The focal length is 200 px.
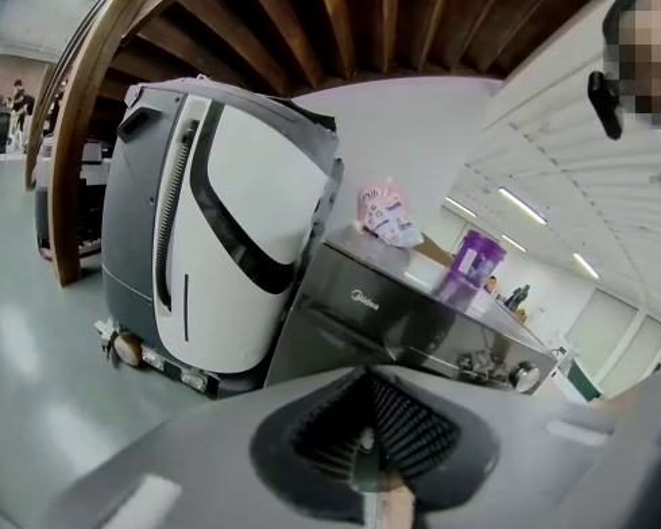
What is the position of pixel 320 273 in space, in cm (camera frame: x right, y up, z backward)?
(-1.6, -1.4, -32.1)

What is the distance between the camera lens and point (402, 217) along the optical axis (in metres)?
0.617

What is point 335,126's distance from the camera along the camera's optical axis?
633mm

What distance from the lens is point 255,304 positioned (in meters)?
0.576

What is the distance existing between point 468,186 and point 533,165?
2.145 m

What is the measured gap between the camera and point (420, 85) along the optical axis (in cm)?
122.6

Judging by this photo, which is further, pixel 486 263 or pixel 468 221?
pixel 468 221

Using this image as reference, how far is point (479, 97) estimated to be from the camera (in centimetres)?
115.2

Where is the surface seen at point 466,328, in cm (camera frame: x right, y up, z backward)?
(21.7, -10.5, -27.6)

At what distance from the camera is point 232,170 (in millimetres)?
428

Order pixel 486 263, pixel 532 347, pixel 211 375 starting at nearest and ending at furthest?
pixel 532 347
pixel 486 263
pixel 211 375

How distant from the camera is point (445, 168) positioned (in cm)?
144.7

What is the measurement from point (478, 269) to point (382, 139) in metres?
1.362

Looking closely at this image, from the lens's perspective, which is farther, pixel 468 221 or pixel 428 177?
pixel 468 221

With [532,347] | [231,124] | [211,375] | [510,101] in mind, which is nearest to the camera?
[532,347]

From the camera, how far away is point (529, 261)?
15.359 feet

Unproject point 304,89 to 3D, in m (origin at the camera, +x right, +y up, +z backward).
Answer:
(-0.262, 1.443, -1.399)

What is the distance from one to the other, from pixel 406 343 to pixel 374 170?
1.568 meters

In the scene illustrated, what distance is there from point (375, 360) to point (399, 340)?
6.0 cm

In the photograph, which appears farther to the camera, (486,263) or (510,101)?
(510,101)

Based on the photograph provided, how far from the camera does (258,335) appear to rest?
2.136ft

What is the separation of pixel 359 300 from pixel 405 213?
0.441 metres

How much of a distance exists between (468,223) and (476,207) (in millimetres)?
1022
